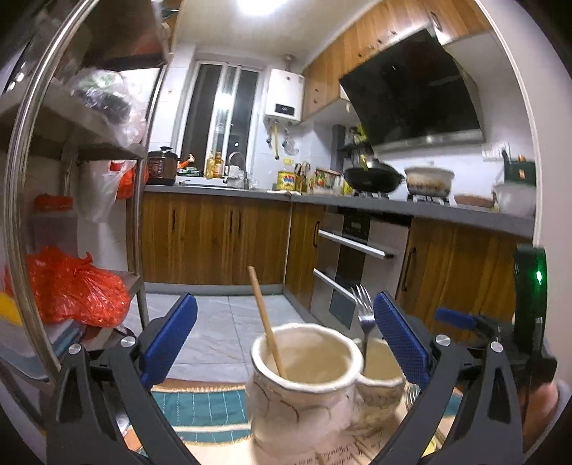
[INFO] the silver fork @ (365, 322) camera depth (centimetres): 22.0
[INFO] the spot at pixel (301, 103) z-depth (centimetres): 189.4
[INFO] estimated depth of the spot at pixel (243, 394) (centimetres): 22.0
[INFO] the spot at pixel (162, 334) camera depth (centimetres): 7.4
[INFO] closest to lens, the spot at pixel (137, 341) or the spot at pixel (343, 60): spot at pixel (137, 341)
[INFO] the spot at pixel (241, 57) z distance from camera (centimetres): 176.8
